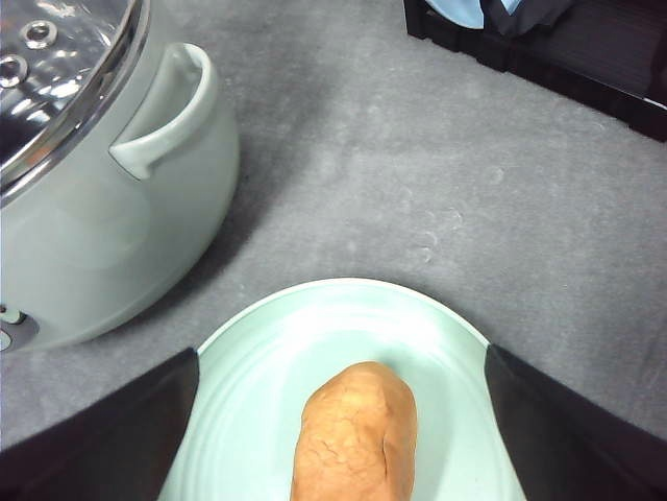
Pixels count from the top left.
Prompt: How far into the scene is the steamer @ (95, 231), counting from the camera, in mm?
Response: I'd estimate 235 millimeters.

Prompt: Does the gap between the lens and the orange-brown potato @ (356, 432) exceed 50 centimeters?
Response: no

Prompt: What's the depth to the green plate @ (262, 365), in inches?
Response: The depth is 10.9 inches.

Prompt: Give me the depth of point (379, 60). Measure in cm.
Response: It's 38.8 centimeters away.

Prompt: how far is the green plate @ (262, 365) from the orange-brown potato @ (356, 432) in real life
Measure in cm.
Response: Around 9.4 centimeters.

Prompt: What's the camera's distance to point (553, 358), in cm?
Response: About 25.2 centimeters from the camera.

